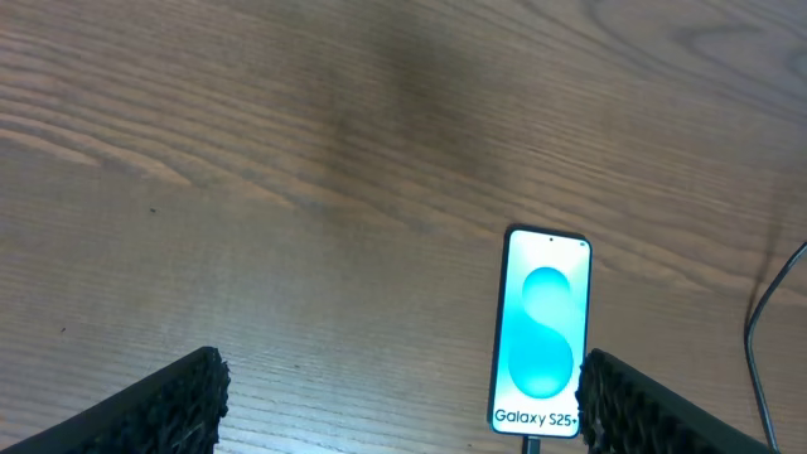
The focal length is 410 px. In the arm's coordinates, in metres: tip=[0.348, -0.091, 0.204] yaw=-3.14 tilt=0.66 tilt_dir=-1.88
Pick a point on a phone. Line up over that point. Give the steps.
Phone: at (542, 319)
Going straight down, the gripper lands at: (337, 319)
Offset right in the image ≈ 0.159 m
Offset up in the image ≈ 0.001 m
Image right, in the arm's axes = (cos(yaw), sin(yaw)) = (cos(-3.14), sin(-3.14)) = (-1.000, -0.002)
Image up, in the arm's axes = (-sin(yaw), cos(yaw)) = (0.002, -1.000)
Move = offset right × image right + offset up × image up = 0.159 × (-1.000, -0.002) + 0.001 × (0.002, -1.000) = (-0.159, -0.001) m
Goal = tip + move = (0.348, -0.091) + (-0.159, -0.001) = (0.189, -0.092) m
Length of the move = √((-0.159)² + (-0.001)²) = 0.159 m
Lined up before the move (within 0.02 m)? 0.159 ≥ 0.02, so no
